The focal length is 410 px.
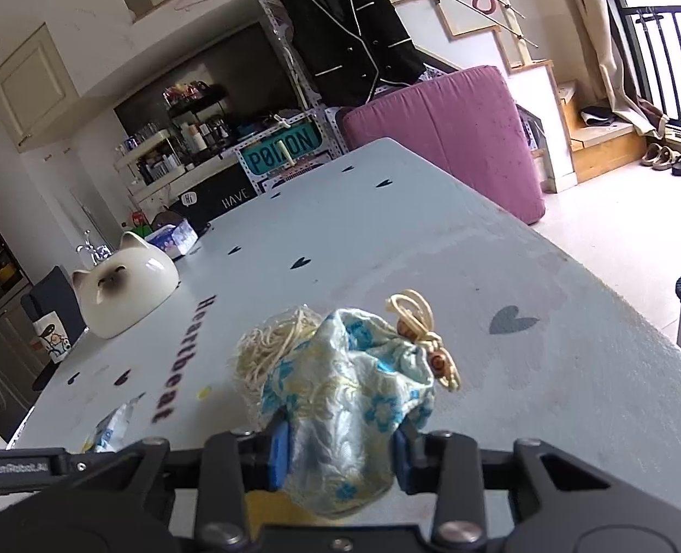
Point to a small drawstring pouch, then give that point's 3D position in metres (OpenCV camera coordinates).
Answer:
(351,400), at (0.003, 0.037, 0.117)

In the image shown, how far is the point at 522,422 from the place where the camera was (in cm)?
17.1

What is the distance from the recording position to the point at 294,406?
0.120 m

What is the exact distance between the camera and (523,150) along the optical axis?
163.5 centimetres

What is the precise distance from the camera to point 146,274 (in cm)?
56.6

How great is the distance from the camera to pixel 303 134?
1.753 metres

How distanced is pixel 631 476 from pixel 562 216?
6.270 feet

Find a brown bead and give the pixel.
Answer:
(439, 360)

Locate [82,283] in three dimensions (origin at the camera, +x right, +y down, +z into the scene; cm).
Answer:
(-40.4, 0.2, 54.5)

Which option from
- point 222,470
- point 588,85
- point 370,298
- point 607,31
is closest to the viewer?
point 222,470

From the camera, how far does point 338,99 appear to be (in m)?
1.658

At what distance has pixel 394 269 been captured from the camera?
1.169ft

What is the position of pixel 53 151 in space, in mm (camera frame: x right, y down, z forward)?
(-1640, -764, 1834)

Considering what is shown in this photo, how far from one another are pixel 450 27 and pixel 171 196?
61.70 inches

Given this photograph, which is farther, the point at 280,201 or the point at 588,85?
the point at 588,85

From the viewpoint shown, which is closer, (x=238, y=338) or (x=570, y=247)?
(x=238, y=338)

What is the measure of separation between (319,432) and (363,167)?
66.7 centimetres

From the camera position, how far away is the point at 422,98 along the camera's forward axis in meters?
1.550

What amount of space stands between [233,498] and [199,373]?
31.0 cm
